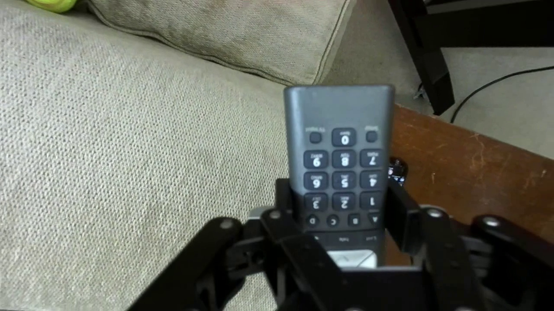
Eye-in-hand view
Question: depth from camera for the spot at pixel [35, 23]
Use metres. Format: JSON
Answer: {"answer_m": 0.290}

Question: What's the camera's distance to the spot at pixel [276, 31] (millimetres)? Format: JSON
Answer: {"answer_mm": 507}

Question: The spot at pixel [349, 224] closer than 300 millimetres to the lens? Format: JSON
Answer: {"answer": true}

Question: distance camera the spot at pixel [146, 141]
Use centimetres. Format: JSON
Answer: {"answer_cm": 27.8}

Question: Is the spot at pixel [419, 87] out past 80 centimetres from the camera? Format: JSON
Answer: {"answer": true}

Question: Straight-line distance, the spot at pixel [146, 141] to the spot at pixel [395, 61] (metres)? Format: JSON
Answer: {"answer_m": 0.983}

